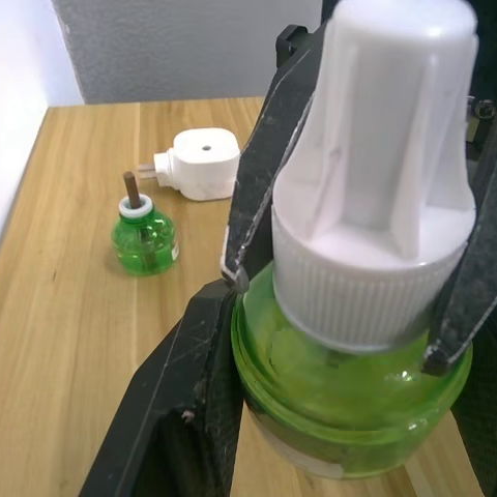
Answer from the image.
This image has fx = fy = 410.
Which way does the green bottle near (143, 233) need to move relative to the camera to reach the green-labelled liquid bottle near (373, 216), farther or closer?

closer

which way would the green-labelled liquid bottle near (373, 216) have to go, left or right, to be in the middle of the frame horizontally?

left

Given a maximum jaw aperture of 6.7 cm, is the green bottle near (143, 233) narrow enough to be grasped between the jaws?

yes

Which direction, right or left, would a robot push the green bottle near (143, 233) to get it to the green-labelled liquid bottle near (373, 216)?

right

